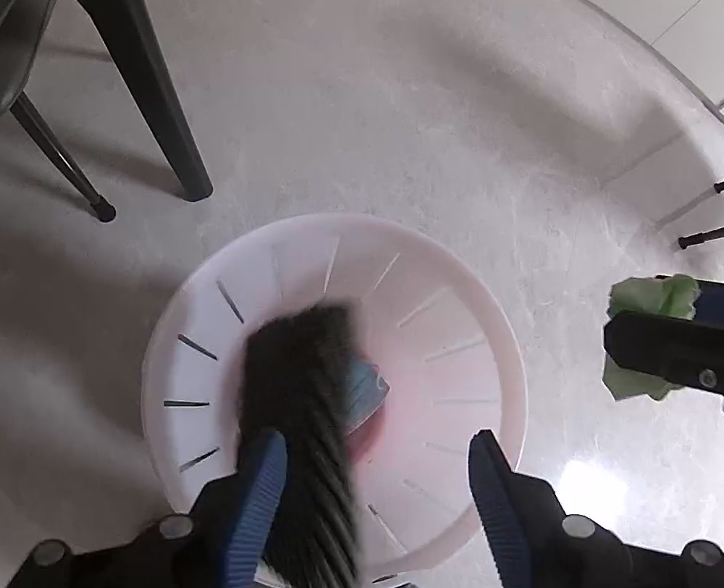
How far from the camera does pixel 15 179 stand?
29.77 inches

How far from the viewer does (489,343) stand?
0.313 m

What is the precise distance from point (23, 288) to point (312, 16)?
0.924m

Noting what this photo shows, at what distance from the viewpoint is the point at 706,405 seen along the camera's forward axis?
0.948m

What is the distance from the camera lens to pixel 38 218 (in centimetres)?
75.0

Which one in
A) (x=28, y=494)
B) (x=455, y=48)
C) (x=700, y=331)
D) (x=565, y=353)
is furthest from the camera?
(x=455, y=48)

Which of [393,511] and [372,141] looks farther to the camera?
[372,141]

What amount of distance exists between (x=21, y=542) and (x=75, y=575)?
36.05 inches

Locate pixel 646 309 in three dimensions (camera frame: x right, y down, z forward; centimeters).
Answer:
(9.2, 0.3, 12.4)

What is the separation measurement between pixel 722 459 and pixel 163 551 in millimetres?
1459

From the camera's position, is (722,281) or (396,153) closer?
(396,153)

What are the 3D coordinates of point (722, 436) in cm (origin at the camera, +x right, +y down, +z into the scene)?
(106.5, 38.9, 94.3)

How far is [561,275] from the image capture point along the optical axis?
925 mm

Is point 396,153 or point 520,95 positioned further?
point 520,95

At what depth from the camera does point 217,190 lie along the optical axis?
2.720 ft

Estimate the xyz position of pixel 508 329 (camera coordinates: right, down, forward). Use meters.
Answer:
(0.099, 0.023, 0.290)

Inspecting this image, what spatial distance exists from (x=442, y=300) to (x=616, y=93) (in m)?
1.282

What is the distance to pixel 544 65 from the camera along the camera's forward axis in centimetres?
110.0

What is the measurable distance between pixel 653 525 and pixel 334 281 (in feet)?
3.448

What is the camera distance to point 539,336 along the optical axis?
0.878 meters

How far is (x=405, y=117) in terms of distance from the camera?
94.7 cm

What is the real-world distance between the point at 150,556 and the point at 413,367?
37.3 cm

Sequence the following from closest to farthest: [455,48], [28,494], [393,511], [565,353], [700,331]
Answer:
[700,331] → [393,511] → [28,494] → [565,353] → [455,48]
